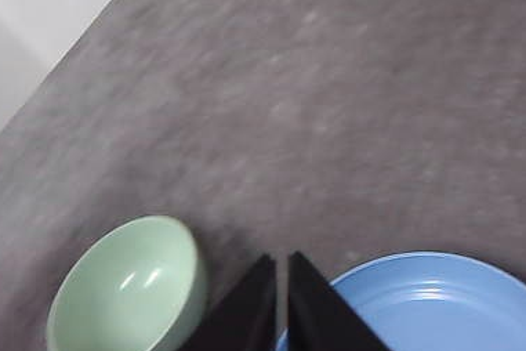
- What's the sideways correction so the jaws line up with the blue plate at (478, 333)?
- Right: 12.6 centimeters.
- The blue plate at (478, 333): how far in front of the fingers, along the direction the hand points?
- 21.6 centimeters.
- up or down in the cam view to aim at the blue plate at (478, 333)
- Down.
